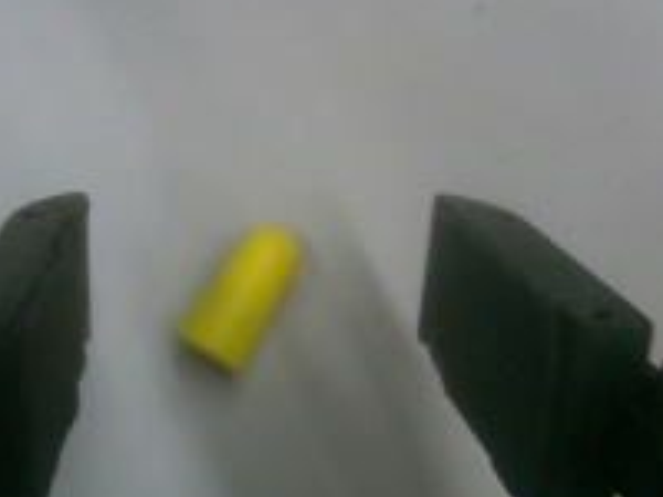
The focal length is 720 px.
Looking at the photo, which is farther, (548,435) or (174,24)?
(174,24)

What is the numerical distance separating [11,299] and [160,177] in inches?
2.62

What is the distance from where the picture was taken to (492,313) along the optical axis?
0.281 feet

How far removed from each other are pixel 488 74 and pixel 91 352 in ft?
0.293

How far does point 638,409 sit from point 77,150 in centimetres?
9.9

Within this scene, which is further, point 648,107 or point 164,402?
point 648,107

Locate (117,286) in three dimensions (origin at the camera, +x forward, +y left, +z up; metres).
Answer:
(0.125, 0.038, -0.007)

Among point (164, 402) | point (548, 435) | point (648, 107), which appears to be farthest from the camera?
point (648, 107)

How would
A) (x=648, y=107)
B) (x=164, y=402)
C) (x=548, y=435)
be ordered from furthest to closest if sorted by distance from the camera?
(x=648, y=107) → (x=164, y=402) → (x=548, y=435)

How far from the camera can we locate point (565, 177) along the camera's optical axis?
138 millimetres

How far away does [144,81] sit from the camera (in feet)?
0.440

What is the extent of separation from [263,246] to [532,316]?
52 millimetres

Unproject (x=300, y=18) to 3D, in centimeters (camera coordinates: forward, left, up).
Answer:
(14.0, 0.6, 4.5)

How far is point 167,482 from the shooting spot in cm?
11.9

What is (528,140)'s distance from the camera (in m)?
0.139

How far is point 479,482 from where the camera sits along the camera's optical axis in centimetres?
12.5

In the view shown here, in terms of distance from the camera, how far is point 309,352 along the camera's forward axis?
126 millimetres

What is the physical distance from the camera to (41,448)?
0.068 meters

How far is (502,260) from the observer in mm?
84

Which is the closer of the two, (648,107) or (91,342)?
(91,342)

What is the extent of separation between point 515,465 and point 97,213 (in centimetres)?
8.2

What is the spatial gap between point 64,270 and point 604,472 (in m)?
0.059

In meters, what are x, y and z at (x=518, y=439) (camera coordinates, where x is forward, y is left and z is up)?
(0.081, -0.019, -0.019)
